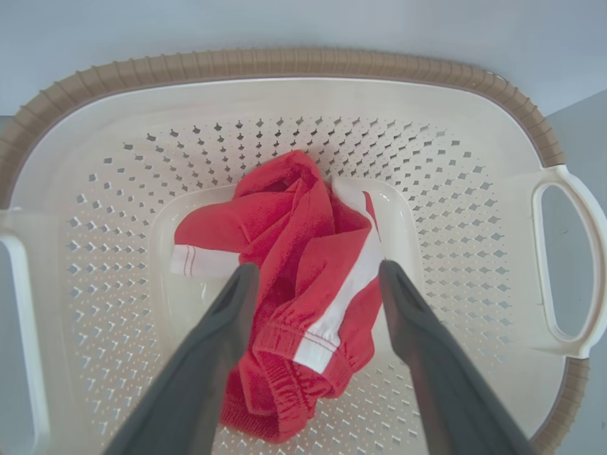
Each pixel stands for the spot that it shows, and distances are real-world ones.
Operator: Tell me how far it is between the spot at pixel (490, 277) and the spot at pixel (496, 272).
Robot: Around 0.005 metres, point to point.
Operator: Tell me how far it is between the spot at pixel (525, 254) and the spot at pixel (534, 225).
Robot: Around 0.017 metres, point to point.
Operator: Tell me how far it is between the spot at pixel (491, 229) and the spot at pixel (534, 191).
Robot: Around 0.033 metres, point to point.
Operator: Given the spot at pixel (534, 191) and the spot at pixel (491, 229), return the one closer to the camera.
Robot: The spot at pixel (534, 191) is in front.
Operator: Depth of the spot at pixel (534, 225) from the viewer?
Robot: About 0.158 metres.
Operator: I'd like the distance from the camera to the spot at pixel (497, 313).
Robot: Its depth is about 0.176 metres.
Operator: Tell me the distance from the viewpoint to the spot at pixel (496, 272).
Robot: Estimated at 0.178 metres.
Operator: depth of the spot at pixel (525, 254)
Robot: 0.162 metres or so.
